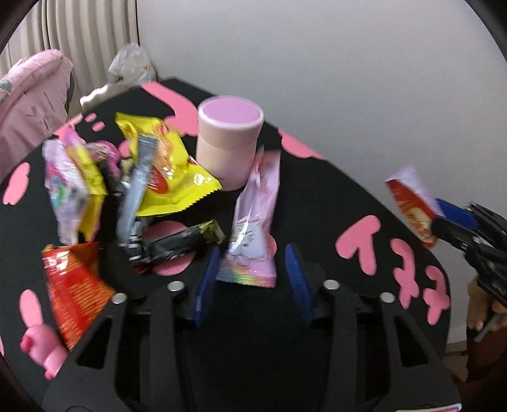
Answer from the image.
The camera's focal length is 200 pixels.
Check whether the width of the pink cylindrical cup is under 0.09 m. Yes
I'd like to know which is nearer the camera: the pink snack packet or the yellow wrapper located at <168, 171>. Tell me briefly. The pink snack packet.
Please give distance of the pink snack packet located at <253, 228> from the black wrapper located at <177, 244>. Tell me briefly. About 0.051 m apart.
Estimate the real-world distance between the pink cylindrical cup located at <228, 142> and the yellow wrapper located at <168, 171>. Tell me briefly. Somewhere around 0.062 m.
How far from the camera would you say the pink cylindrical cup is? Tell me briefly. 0.131 m, roughly.
